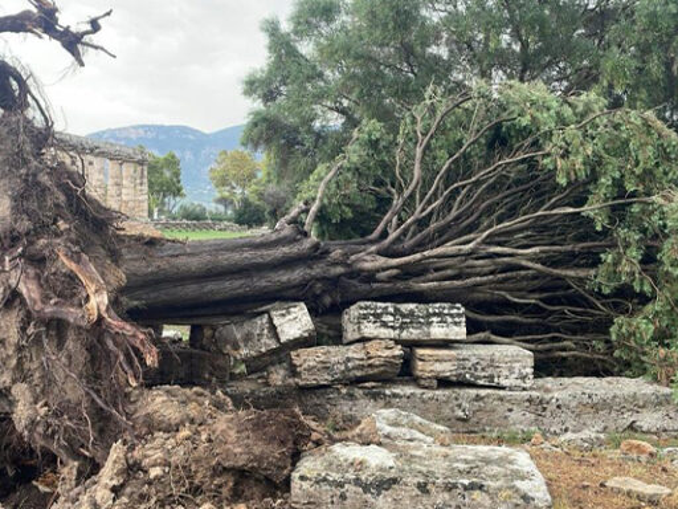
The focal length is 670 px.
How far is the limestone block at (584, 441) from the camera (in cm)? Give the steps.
Endpoints: (557, 440), (606, 440)
True size ≈ 39.0 cm
Size in pixels = 606 - 557 = 49 px
Depth = focal length × true size / size in pixels = 670 × 39.0 / 49 = 533.3 cm
